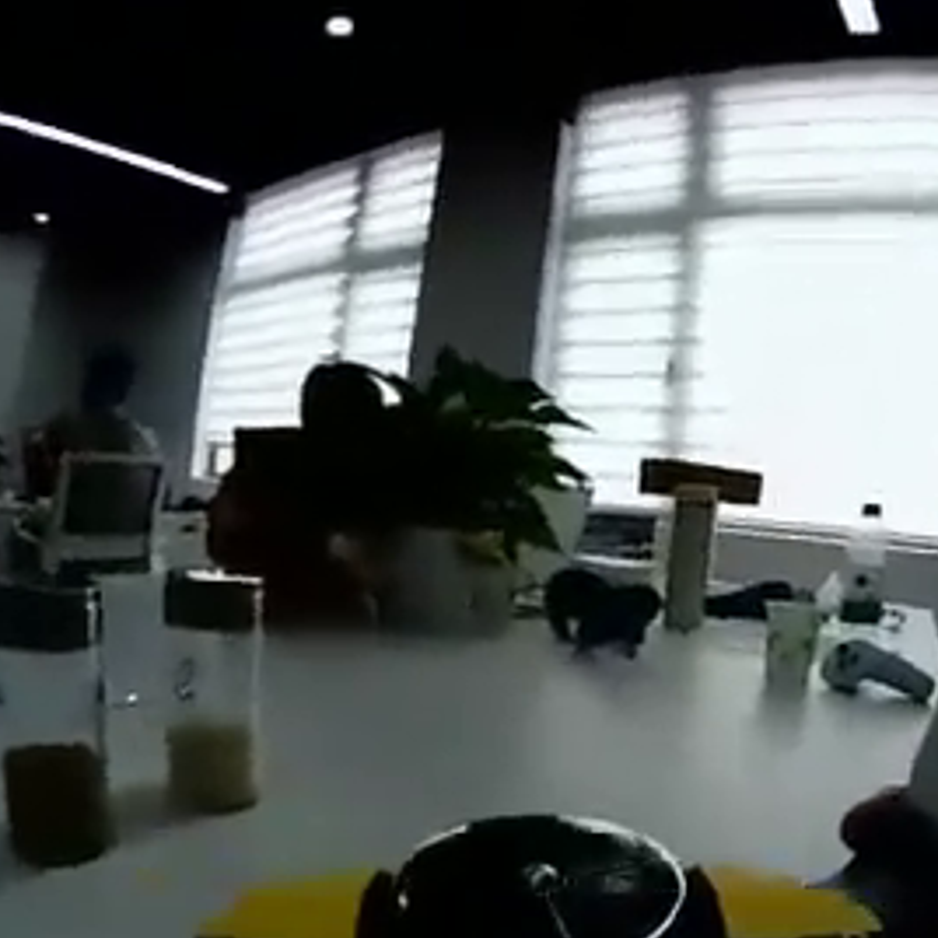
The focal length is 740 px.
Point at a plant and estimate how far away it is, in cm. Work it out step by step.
Pixel: (463, 439)
Endpoints: (377, 431), (582, 476)
Size in the image = sqrt((582 - 377)**2 + (476 - 431)**2) = 210 px
Real size ~ 27.7 cm
Depth = focal length * real size / size in the image = 740 * 27.7 / 210 = 97.6 cm
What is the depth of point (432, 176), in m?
3.091
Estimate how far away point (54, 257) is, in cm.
399.6
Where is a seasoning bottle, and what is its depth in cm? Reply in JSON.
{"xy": [43, 621], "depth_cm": 24.5}
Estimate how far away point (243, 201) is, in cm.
380.4
